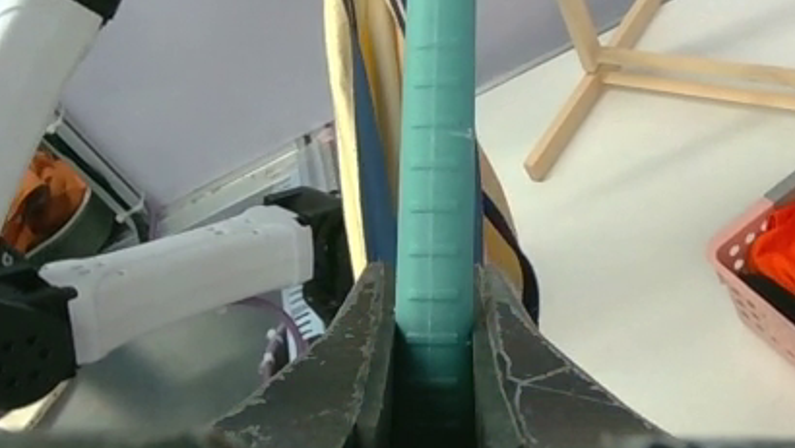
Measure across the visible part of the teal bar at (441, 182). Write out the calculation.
Real span ≈ 1.1 cm
Edges: (400, 182), (476, 182)
Span in the image = 476 - 400 = 76 px
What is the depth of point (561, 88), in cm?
88.8
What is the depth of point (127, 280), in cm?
56.1
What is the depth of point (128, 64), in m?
0.900
